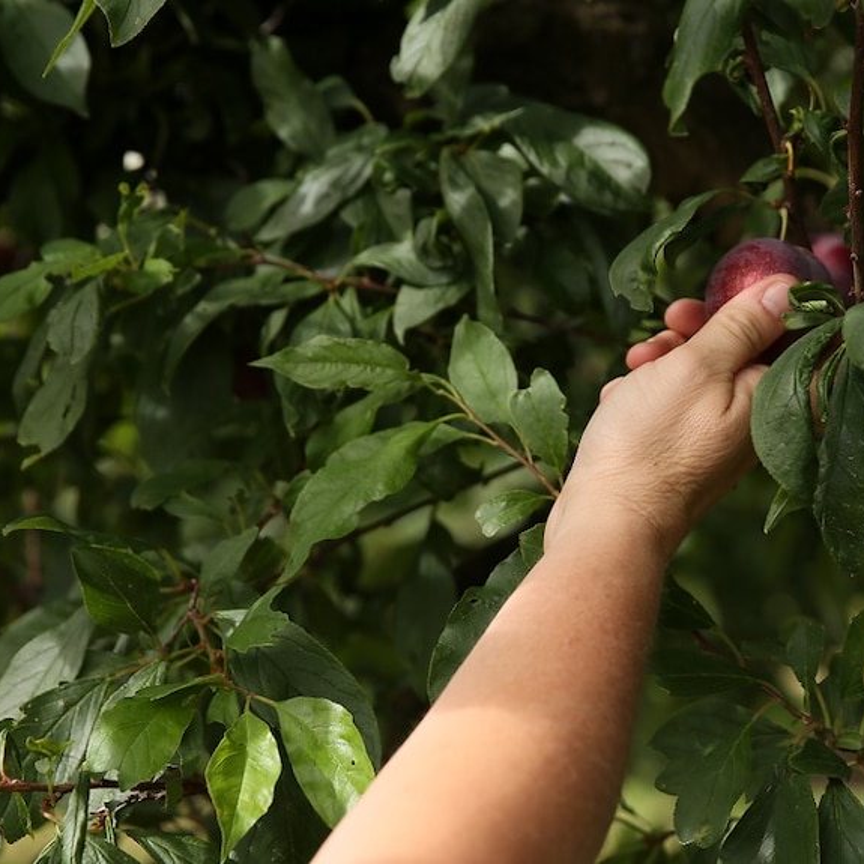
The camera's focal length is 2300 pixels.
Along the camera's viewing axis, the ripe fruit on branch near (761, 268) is 0.936 m out.
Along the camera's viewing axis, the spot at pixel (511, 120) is 1.094 m out.
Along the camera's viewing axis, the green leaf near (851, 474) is 0.841 m out.
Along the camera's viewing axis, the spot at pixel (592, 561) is 0.811 m out.
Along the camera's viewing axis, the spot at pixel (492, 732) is 0.750 m out.
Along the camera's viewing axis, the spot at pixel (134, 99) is 1.217 m out.
